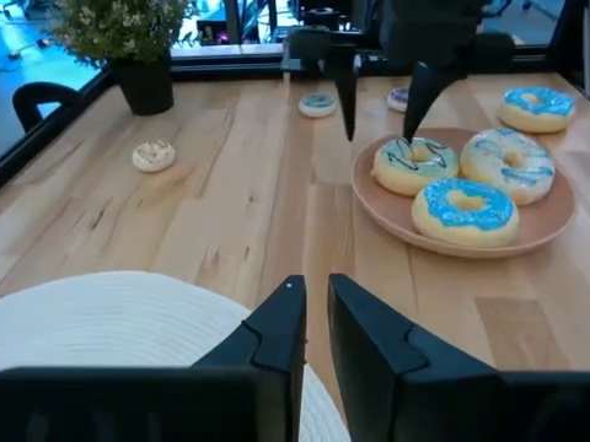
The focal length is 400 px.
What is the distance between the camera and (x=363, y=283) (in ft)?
1.036

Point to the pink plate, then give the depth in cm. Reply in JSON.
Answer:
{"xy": [557, 221], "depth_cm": 32.9}

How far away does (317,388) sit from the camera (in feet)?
0.812

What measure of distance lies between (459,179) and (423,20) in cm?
14.3

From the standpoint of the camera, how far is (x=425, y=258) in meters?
0.332

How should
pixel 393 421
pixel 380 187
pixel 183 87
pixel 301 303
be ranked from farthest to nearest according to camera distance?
pixel 183 87 > pixel 380 187 > pixel 301 303 > pixel 393 421

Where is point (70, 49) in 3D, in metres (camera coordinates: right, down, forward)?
(-0.275, -0.210, 0.477)

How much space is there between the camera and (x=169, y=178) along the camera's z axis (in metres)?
0.445

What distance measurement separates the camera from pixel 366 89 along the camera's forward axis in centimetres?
59.7

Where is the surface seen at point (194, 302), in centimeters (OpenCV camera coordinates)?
(-7.8, 6.3, 30.5)

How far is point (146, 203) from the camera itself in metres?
0.411

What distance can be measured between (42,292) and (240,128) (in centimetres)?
31.2

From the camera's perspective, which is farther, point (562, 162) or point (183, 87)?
point (183, 87)

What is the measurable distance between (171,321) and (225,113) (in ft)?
1.174

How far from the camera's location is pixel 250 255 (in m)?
0.345

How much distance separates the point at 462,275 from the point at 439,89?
0.520ft

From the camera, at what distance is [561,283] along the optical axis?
306mm

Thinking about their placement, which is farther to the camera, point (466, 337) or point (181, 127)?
point (181, 127)
